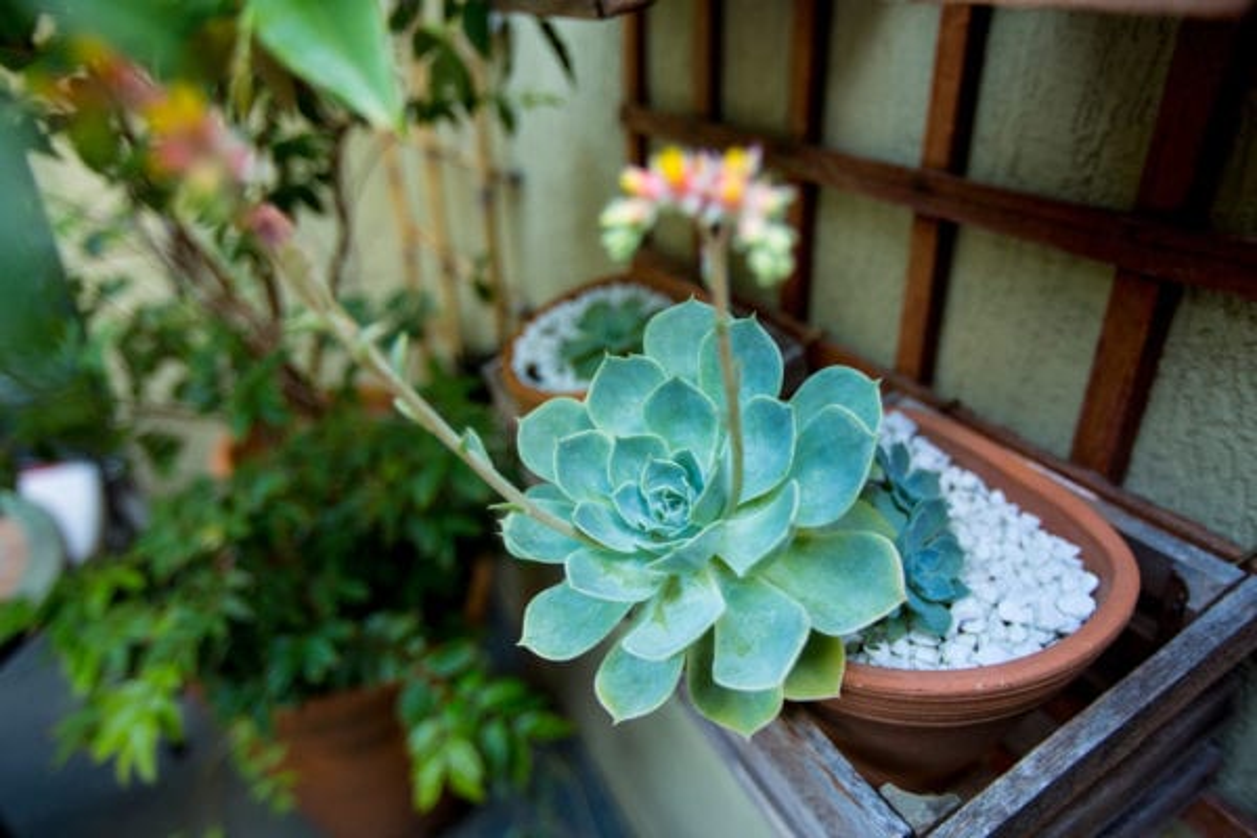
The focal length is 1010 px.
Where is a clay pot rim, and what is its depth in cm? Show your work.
Position in the image: (1054, 654)
Edge pixels: (968, 700), (1065, 489)
Size in the image = √((1065 − 968)² + (700 − 489)²) = 232 px
Actual size ≈ 10.6 cm
Depth = focal length × actual size / size in the image = 1010 × 10.6 / 232 = 46.1 cm
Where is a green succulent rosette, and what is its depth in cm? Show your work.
Position in the image: (700, 535)
Edge pixels: (675, 309), (742, 732)
Size in the image = √((742 − 675)² + (732 − 309)²) = 428 px
Actual size ≈ 19.9 cm
Depth = focal length × actual size / size in the image = 1010 × 19.9 / 428 = 47.0 cm
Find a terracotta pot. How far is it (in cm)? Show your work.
Position in the image: (981, 696)
Edge pixels: (876, 784), (1077, 499)
Size in the image = √((1077 − 876)² + (784 − 499)²) = 349 px
Actual size ≈ 16.6 cm
Depth = focal length × actual size / size in the image = 1010 × 16.6 / 349 = 48.0 cm
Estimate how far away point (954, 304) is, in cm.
64.9
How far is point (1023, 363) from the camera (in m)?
0.61
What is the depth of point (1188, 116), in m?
0.48
